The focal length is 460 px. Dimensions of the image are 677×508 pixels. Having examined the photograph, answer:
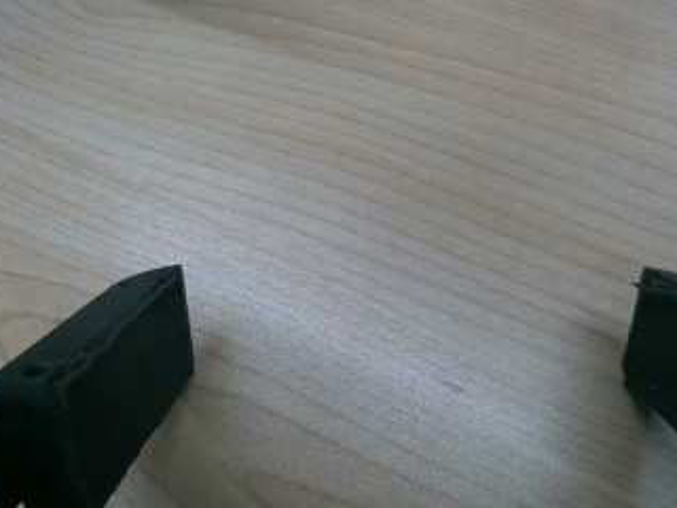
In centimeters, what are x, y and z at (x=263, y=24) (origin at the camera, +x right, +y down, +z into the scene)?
(-2.6, -8.0, 16.2)

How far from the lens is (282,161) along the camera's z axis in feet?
0.44

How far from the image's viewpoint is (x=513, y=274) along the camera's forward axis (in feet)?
0.38

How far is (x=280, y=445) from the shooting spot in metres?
0.10

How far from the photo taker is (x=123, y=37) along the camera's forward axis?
6.44 inches

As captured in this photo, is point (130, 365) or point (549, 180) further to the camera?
point (549, 180)

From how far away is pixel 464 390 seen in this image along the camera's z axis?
0.10 meters

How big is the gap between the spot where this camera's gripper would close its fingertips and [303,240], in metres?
0.03

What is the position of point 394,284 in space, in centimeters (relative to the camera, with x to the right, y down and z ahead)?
(1.4, 0.8, 11.6)

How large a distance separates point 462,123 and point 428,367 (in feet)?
0.24

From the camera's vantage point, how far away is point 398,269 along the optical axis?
118 mm

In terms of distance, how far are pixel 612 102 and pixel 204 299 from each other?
13.3 centimetres

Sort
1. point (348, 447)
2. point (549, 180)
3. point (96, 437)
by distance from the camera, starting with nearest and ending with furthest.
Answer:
point (96, 437), point (348, 447), point (549, 180)

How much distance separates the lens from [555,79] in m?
0.14

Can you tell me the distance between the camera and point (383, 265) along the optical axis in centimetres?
11.9

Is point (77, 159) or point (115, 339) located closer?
point (115, 339)

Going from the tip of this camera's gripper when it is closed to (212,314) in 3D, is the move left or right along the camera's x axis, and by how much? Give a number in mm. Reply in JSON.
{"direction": "left", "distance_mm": 47}

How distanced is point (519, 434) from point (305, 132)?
100 mm

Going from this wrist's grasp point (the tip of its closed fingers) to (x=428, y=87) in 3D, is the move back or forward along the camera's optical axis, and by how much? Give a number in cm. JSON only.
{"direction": "forward", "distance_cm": 3.2}

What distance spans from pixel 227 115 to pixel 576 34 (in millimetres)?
119

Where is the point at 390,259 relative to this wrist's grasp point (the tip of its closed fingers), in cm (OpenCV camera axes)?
(-0.2, -0.5, 0.8)

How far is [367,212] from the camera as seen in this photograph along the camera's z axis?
126mm

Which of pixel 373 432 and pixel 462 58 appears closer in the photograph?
pixel 373 432

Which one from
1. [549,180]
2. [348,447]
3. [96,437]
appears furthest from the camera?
[549,180]

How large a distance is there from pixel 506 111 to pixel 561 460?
9.8 cm

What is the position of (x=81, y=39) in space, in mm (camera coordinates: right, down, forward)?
(-89, -75, 165)
